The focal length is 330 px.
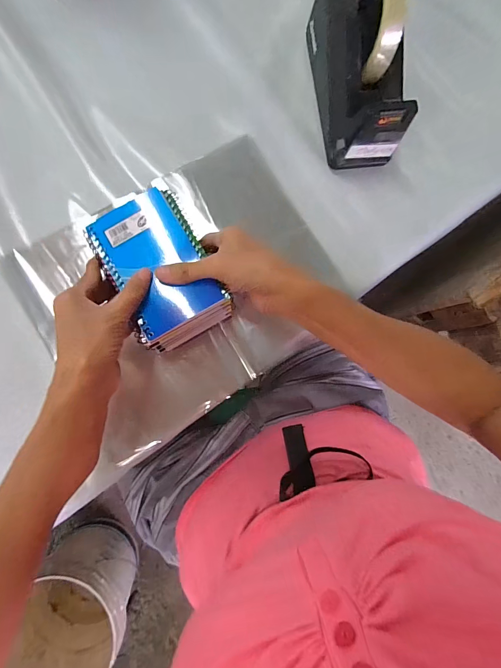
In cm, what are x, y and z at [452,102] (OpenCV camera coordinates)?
(25.7, -29.7, 41.4)

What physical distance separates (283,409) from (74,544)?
824mm

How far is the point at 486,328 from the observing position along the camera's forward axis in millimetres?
473

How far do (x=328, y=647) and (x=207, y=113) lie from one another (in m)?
0.496

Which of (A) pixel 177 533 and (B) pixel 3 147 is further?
(A) pixel 177 533

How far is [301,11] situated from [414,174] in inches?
10.62

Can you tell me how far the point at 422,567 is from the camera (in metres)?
0.195

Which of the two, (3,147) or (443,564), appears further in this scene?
(3,147)

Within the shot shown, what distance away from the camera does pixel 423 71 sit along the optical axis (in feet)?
1.330

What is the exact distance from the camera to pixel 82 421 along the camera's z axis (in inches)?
9.88

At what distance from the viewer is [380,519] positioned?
241 millimetres

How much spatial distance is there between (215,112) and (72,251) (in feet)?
0.808

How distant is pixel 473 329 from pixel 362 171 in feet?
0.907

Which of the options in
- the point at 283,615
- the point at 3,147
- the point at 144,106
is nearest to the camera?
the point at 283,615

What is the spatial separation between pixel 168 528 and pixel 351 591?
34.8cm

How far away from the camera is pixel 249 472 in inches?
16.70

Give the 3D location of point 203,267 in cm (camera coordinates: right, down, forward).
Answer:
(-4.2, -5.9, 28.4)

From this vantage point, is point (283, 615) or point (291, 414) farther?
point (291, 414)

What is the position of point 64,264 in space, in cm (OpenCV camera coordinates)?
(-21.2, -8.0, 36.0)

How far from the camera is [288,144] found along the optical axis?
0.400 metres

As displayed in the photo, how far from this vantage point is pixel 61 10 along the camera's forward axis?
38.1 cm

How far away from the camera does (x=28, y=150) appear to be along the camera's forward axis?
14.04 inches

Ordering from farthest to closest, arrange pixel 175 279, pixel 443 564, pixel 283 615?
pixel 175 279 > pixel 283 615 > pixel 443 564
